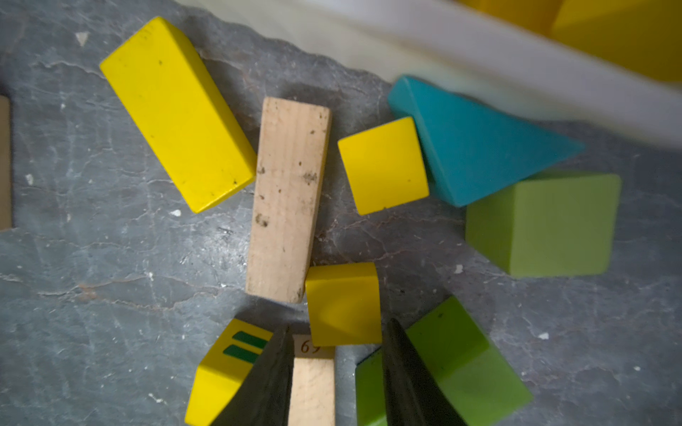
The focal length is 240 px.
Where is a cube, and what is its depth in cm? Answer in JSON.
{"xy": [384, 166], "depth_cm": 7.8}
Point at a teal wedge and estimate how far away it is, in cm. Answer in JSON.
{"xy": [476, 147], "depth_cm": 7.1}
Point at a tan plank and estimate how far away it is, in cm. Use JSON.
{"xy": [288, 199], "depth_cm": 9.4}
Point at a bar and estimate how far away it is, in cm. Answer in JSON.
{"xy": [177, 114], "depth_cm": 8.9}
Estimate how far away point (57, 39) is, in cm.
10.1
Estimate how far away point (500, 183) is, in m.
0.07
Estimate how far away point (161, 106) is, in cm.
8.9
